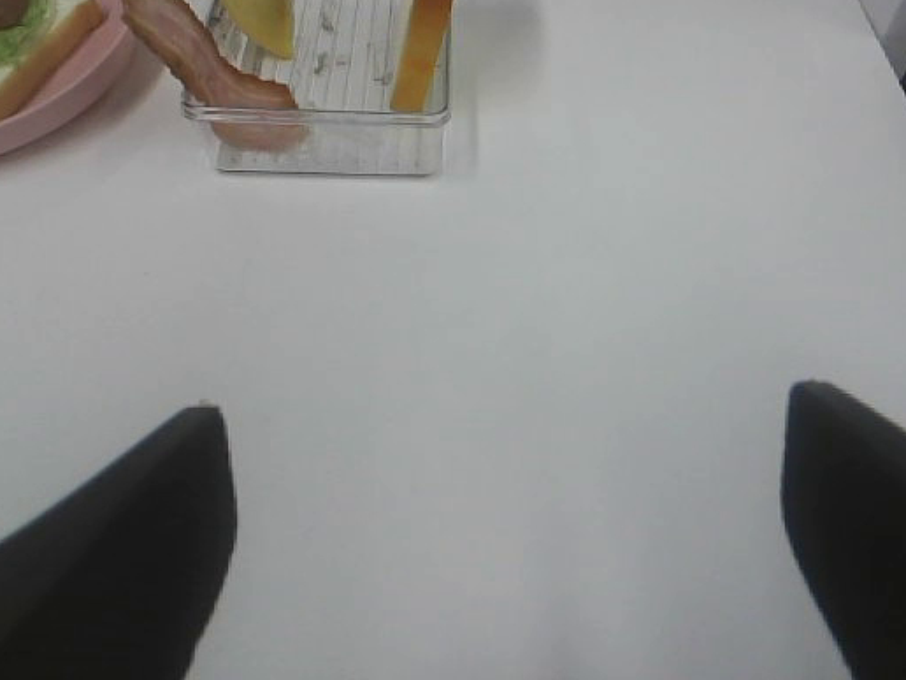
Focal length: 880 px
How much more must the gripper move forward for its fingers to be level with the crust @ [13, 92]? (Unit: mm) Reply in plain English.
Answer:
Only counting the approach direction, the crust @ [13, 92] is forward of the fingertip plane by 372 millimetres.
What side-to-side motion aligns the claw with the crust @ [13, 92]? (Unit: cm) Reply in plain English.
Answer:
The lateral shift required before the jaws line up with the crust @ [13, 92] is 25.0 centimetres left.
